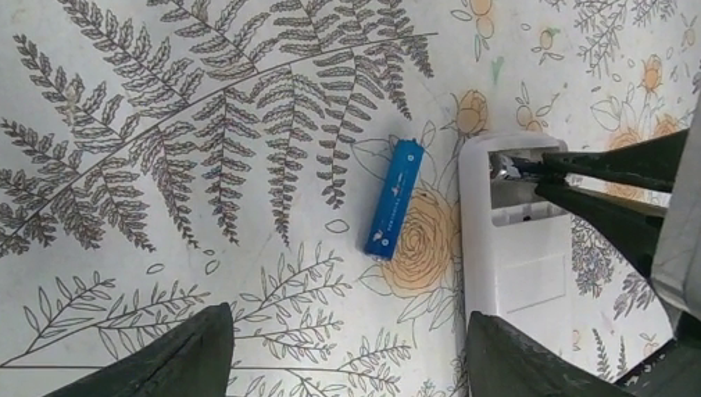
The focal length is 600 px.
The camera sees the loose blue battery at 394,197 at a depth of 20.6 centimetres.
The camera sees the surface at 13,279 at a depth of 14.7 centimetres.
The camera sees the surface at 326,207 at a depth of 20.0 centimetres.
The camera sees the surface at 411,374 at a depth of 22.3 centimetres.
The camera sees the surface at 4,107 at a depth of 14.7 centimetres.
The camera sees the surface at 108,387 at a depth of 9.0 centimetres.
